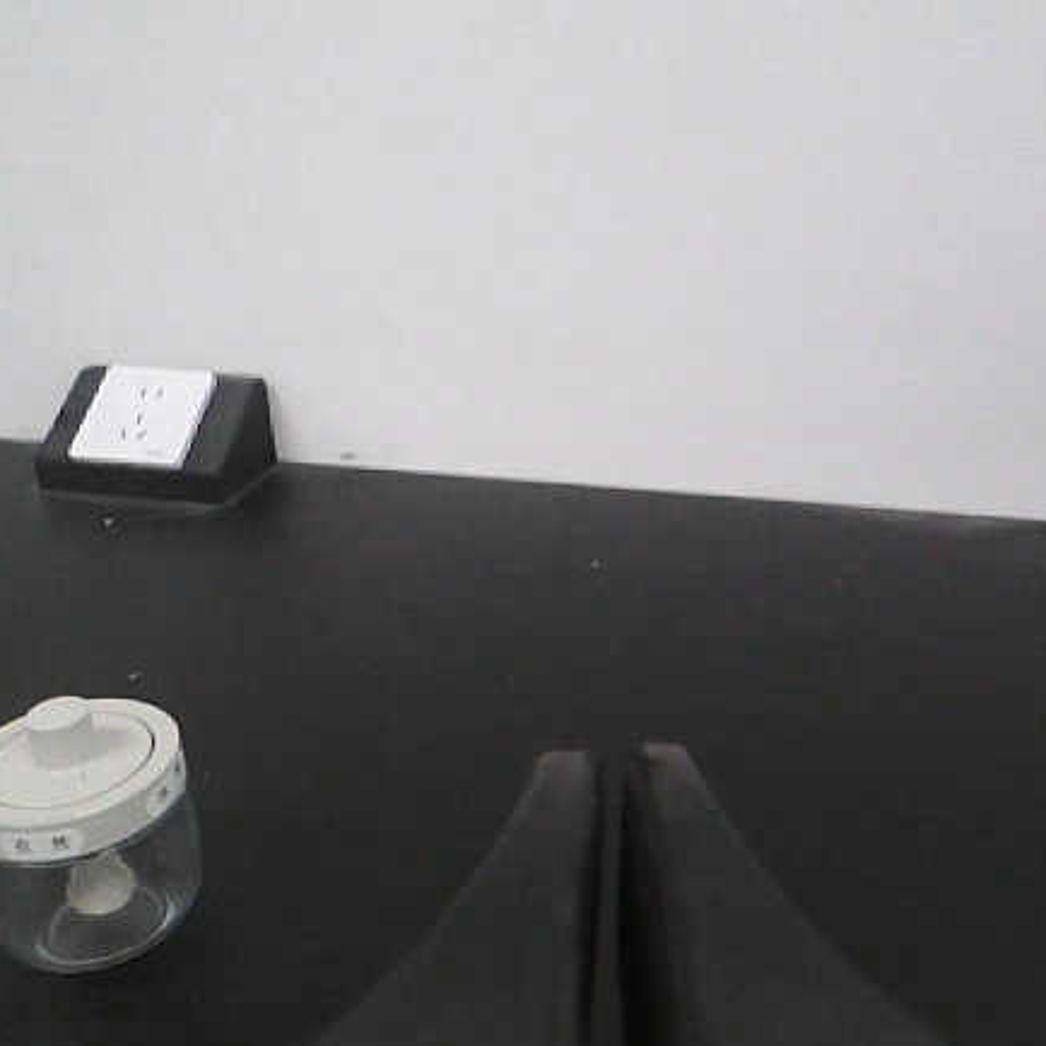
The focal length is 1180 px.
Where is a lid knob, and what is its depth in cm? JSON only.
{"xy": [61, 729], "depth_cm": 43.5}
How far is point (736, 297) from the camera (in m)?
0.811
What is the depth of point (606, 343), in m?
0.843
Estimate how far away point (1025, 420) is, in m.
0.819
